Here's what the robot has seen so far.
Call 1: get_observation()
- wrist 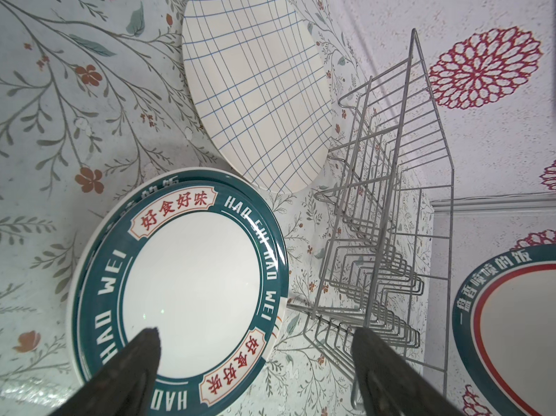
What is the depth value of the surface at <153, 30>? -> 20.4 centimeters.
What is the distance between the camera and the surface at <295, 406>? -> 31.2 centimeters.
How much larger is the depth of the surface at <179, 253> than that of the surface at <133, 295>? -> 3.2 centimeters.
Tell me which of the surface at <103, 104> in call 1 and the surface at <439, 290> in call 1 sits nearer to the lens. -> The surface at <103, 104> in call 1.
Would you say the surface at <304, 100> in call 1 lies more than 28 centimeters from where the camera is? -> Yes.
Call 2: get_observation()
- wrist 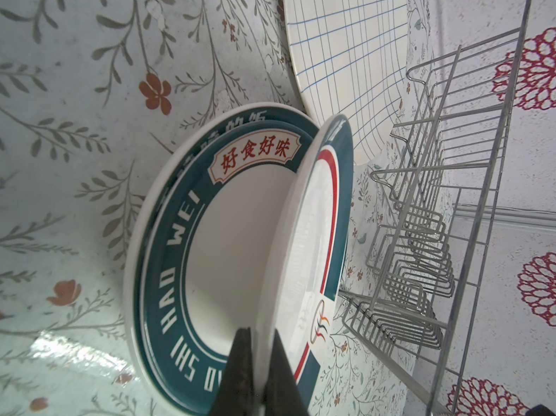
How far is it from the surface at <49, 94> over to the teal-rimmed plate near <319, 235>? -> 17.4 centimeters.
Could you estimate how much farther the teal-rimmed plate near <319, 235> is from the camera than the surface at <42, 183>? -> 9.6 centimeters.
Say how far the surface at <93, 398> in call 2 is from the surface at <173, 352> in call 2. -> 5.0 centimeters.
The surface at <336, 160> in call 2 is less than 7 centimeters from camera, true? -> No.
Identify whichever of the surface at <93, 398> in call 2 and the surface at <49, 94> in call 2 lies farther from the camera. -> The surface at <93, 398> in call 2.
